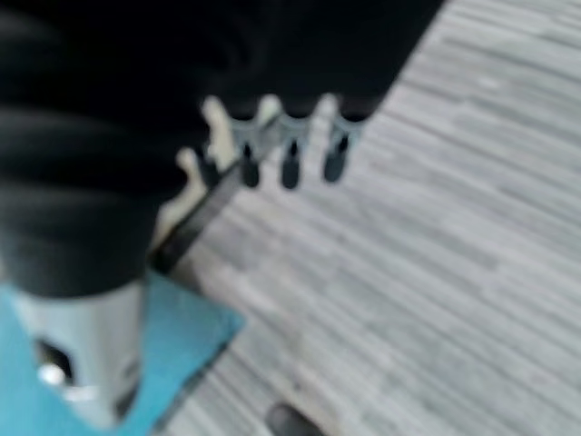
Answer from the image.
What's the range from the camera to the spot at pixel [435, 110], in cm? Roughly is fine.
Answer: 76
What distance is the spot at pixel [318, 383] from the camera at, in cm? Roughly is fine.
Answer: 56
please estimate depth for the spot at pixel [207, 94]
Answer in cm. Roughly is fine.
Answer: 6
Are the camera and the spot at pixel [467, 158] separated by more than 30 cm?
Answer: yes
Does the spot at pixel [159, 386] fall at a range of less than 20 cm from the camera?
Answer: no
